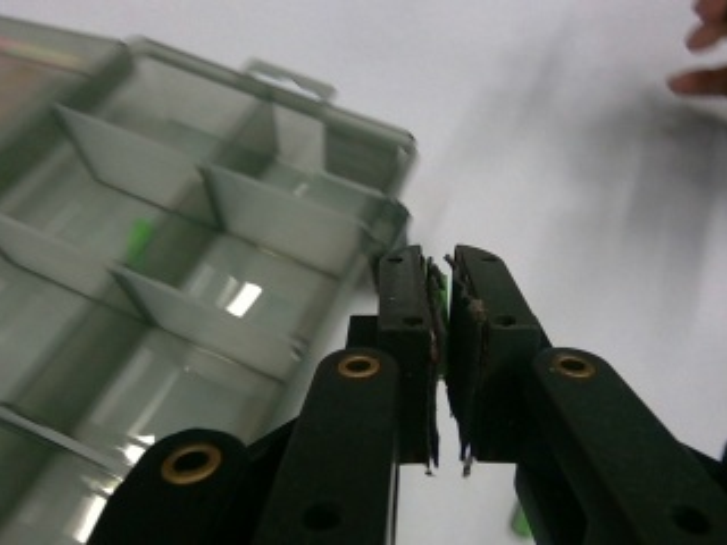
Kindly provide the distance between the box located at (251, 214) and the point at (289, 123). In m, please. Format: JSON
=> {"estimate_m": 0.048}
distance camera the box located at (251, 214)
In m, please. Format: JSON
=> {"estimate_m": 0.193}
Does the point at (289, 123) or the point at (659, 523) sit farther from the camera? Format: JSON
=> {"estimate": "point at (289, 123)"}
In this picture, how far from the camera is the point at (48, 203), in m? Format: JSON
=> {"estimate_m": 0.213}
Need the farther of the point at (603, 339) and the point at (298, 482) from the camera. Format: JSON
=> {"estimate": "point at (603, 339)"}
